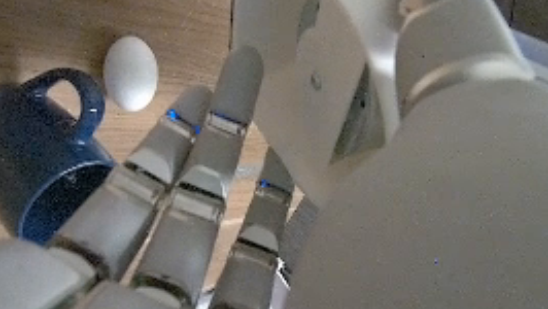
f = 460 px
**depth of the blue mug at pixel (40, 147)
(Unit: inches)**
11.7 inches

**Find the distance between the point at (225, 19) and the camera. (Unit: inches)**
19.1 inches

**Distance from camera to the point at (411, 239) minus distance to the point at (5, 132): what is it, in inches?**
-9.7 inches

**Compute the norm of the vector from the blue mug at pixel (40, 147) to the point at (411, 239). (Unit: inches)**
11.4 inches

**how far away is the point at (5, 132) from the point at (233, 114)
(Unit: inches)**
9.0 inches

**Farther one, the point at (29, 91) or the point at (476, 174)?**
the point at (29, 91)

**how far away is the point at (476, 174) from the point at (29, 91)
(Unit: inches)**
13.2 inches

